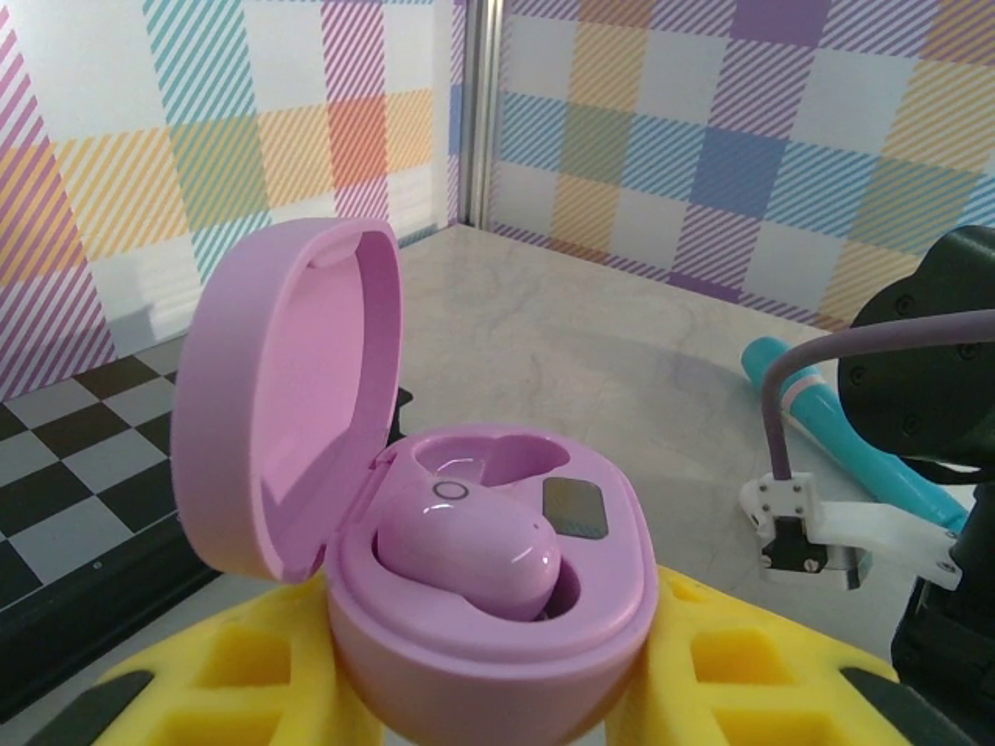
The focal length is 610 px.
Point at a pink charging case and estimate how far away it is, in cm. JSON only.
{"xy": [288, 482], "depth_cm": 8.0}
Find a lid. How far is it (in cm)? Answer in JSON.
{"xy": [291, 348], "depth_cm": 8.0}
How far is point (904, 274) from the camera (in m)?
0.64
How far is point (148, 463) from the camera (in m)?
0.34
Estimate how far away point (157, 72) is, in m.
0.46
